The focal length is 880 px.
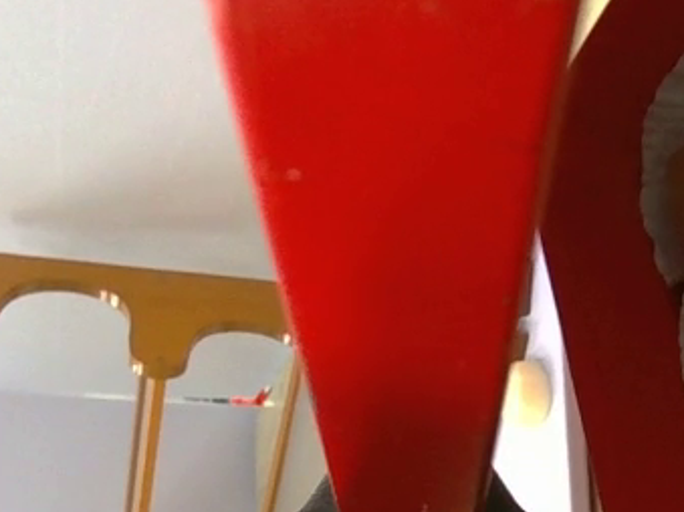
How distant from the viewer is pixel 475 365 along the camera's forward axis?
0.062 m

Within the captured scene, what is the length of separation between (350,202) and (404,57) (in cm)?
1.1

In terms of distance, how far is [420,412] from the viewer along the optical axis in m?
0.068

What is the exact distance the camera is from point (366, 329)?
6.1 centimetres

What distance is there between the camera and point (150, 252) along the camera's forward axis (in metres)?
0.793

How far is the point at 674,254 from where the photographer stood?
0.956 feet

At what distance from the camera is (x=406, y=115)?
0.047 meters

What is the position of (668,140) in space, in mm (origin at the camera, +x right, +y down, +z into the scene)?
(114, -40, 303)

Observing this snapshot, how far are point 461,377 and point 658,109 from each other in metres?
0.266

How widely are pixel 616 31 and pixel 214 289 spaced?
1.602ft

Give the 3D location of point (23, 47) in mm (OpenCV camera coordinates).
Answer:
(-194, -126, 575)

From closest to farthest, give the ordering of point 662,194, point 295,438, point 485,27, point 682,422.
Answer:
1. point 485,27
2. point 682,422
3. point 662,194
4. point 295,438

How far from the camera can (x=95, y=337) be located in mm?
940

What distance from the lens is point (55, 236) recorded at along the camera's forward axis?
76.5 cm

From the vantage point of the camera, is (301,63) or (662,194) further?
(662,194)

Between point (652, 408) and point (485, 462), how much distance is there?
21.0cm

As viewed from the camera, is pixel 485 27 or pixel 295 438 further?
pixel 295 438

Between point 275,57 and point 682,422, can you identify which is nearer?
point 275,57

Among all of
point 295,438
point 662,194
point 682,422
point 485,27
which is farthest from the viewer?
point 295,438

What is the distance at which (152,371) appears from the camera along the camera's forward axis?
627mm

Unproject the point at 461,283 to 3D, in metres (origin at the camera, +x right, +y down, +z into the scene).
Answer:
(0.008, 0.002, 0.056)
